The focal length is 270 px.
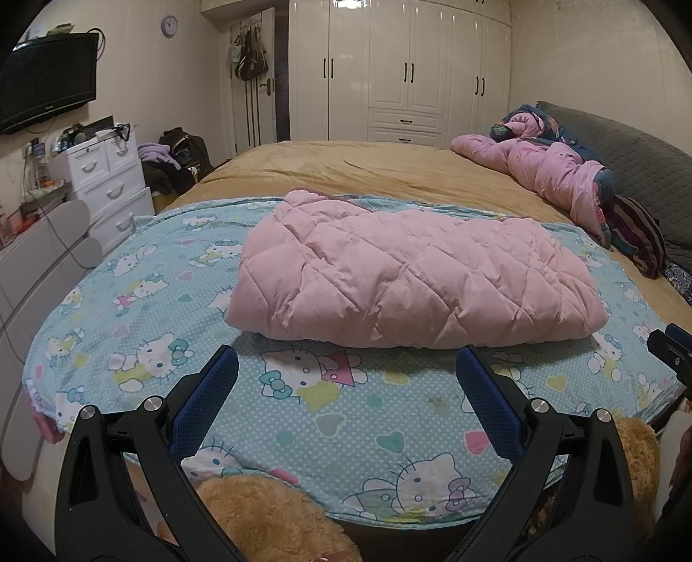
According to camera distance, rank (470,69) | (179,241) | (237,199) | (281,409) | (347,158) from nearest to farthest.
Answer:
1. (281,409)
2. (179,241)
3. (237,199)
4. (347,158)
5. (470,69)

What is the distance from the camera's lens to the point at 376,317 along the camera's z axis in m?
0.283

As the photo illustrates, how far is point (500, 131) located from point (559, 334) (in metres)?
1.567

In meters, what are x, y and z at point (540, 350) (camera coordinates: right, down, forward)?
(0.290, 0.105, 0.312)

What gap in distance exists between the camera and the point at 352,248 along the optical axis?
0.321 meters

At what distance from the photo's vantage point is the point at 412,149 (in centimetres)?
152.7

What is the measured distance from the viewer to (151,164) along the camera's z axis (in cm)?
123.7

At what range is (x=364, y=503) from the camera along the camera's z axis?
18.4 cm

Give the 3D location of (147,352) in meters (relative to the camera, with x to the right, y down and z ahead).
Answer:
(-0.269, 0.099, 0.281)

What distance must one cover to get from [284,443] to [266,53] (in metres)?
3.219

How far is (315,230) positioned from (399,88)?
2607 millimetres

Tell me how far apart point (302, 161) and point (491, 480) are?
1251mm

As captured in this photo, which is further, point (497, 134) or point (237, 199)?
point (497, 134)

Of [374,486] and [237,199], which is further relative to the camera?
[237,199]

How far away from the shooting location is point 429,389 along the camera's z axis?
278 millimetres

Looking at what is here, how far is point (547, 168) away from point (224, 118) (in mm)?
3399

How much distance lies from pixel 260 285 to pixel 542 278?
1.215 ft

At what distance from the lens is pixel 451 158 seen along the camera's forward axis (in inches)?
55.77

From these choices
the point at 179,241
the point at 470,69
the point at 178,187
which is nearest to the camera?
the point at 179,241

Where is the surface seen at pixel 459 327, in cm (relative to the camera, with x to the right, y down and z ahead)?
(12.9, 5.3, 28.1)

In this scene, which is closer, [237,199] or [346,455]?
[346,455]

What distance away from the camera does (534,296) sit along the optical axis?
28.3cm

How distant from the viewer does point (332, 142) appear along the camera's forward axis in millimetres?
1604
